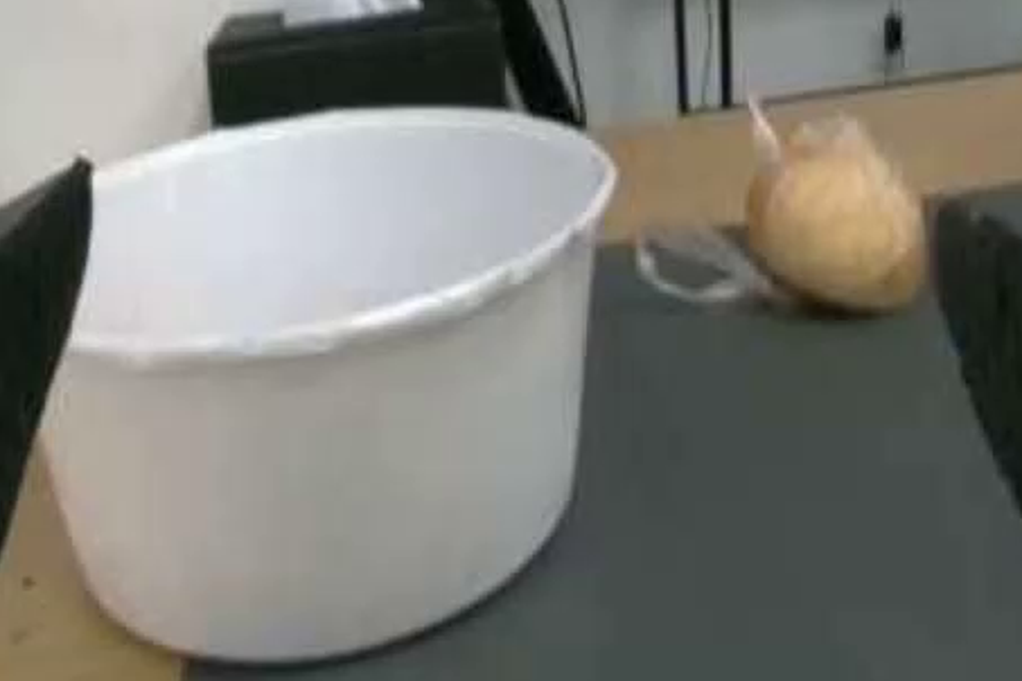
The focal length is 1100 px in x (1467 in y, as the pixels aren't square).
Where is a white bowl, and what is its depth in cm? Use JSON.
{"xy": [314, 425], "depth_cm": 30.8}
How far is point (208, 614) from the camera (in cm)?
33.6
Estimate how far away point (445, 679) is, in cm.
33.1
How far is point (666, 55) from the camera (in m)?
3.172
